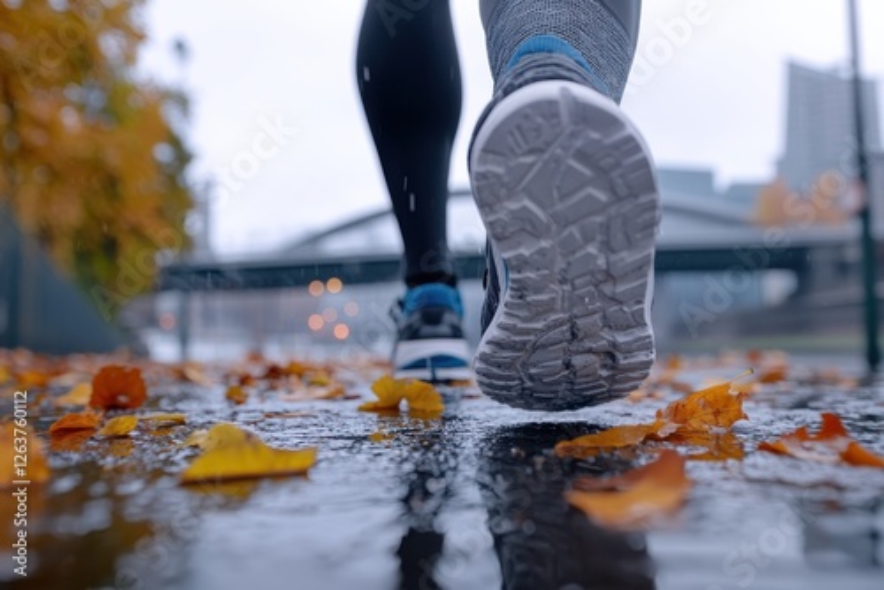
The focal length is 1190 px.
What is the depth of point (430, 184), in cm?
119.2
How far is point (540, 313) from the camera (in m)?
0.82
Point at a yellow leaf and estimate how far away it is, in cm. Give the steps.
Position in the image: (248, 461)
Endpoints: (184, 470), (315, 456)
Size in the image = sqrt((315 - 184)**2 + (470 - 456)**2) = 132 px
Actual size ~ 8.0 cm
Depth = focal length * actual size / size in the image = 1190 * 8.0 / 132 = 72.1 cm
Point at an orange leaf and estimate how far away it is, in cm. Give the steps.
Position in the image: (633, 493)
Endpoints: (573, 506), (688, 479)
Size in the image = sqrt((688 - 573)**2 + (506 - 479)**2) = 118 px
Actual size ~ 6.6 cm
Depth = focal length * actual size / size in the image = 1190 * 6.6 / 118 = 66.6 cm
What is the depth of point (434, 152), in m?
1.19
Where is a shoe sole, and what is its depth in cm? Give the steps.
Position in the image: (566, 248)
Endpoints: (559, 82), (570, 407)
Size in the image = sqrt((570 - 559)**2 + (407 - 82)**2) = 325 px
Actual size ~ 22.3 cm
Depth = focal length * actual size / size in the image = 1190 * 22.3 / 325 = 81.7 cm
